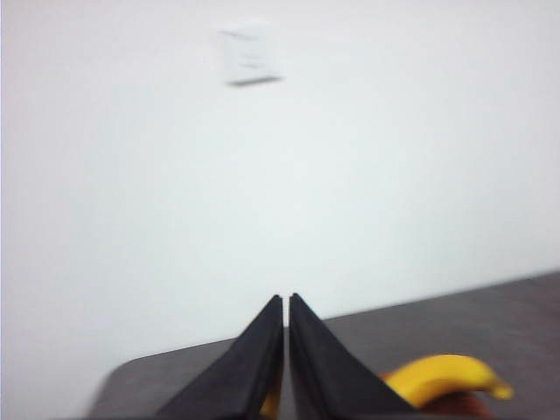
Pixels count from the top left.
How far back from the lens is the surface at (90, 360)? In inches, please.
28.5 in.
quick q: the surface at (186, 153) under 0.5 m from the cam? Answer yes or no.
No.
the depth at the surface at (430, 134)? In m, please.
0.758 m.
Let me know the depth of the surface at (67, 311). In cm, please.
70.1 cm.
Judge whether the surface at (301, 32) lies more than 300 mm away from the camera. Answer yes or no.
Yes.
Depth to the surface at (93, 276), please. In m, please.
0.698 m.
